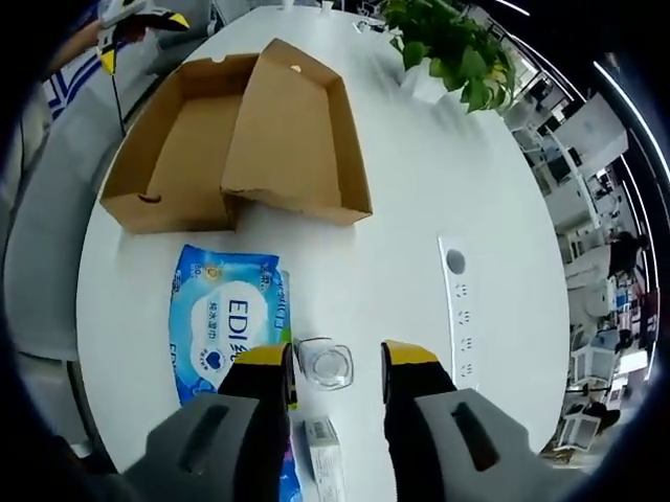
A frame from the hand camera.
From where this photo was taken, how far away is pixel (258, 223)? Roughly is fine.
about 10 inches

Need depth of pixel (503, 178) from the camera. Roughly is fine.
about 17 inches

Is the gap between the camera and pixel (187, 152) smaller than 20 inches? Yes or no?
yes

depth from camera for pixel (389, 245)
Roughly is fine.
about 11 inches

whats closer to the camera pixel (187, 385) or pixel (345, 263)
pixel (187, 385)

